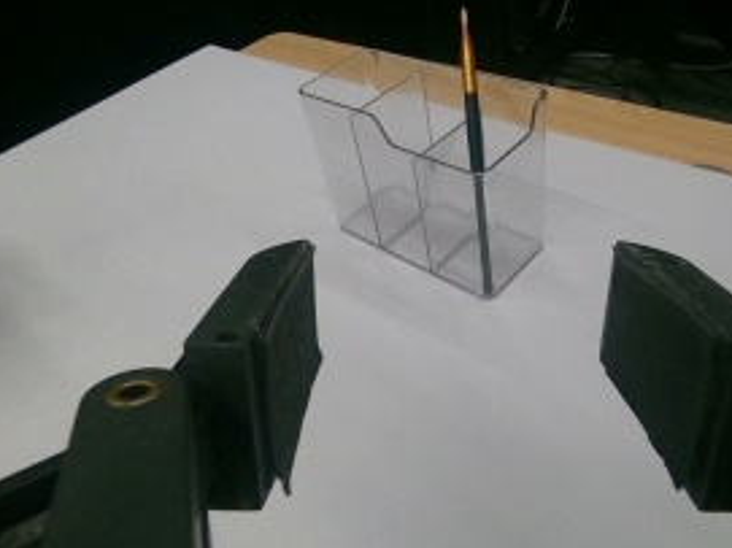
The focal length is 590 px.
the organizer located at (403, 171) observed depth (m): 0.31
